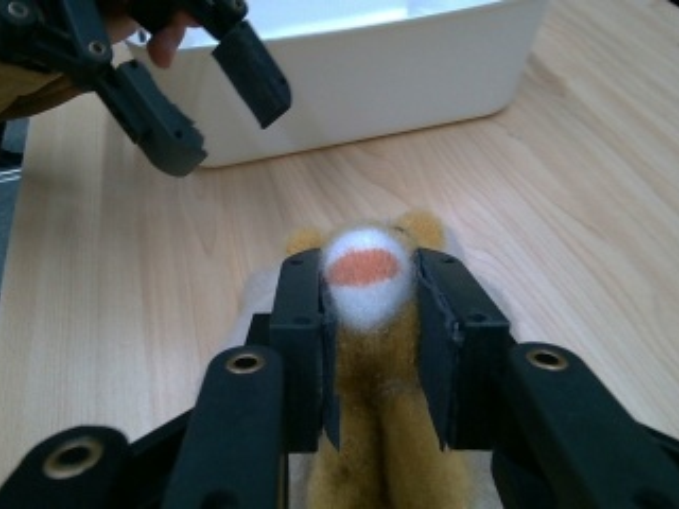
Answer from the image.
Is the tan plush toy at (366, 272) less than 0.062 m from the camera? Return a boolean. false
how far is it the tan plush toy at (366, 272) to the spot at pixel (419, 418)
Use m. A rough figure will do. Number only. 0.03
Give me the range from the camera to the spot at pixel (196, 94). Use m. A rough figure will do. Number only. 0.27
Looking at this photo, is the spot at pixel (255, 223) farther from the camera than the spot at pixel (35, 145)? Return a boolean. false
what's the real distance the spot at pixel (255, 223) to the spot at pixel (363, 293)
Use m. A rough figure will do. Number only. 0.21
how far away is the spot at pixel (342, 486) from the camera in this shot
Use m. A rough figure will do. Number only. 0.10
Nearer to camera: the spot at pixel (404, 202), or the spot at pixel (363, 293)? spot at pixel (363, 293)
